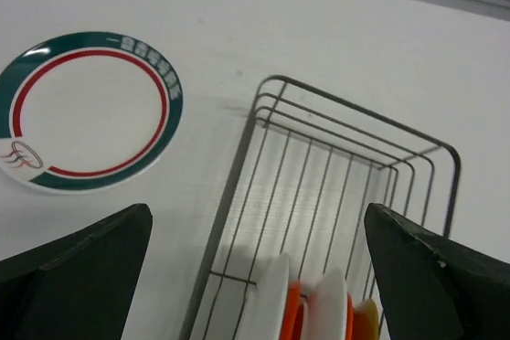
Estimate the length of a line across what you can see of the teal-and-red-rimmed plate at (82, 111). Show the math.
Actual span ≈ 18.4 cm
Edge pixels: (83, 32), (83, 191)
Span in the image = 191 - 32 = 159 px
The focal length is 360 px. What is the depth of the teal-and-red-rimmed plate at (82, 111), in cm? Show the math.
Depth = focal length × actual span / span in the image = 360 × 18.4 / 159 = 41.7 cm
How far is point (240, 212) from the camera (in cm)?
43.5
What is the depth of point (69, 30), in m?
0.407
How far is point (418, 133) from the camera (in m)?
0.397
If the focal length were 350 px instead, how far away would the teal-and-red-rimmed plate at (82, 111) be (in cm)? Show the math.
Depth = focal length × actual span / span in the image = 350 × 18.4 / 159 = 40.5 cm
